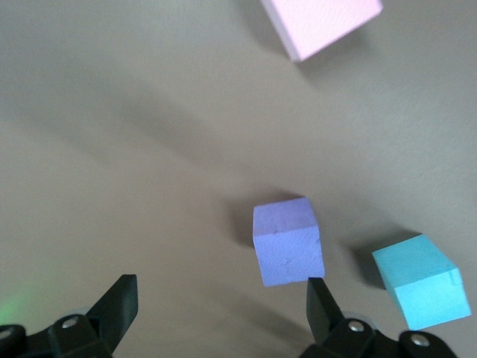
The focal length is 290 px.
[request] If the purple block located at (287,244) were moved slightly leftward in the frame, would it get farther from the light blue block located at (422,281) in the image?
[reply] Yes
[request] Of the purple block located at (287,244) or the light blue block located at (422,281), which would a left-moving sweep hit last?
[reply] The purple block
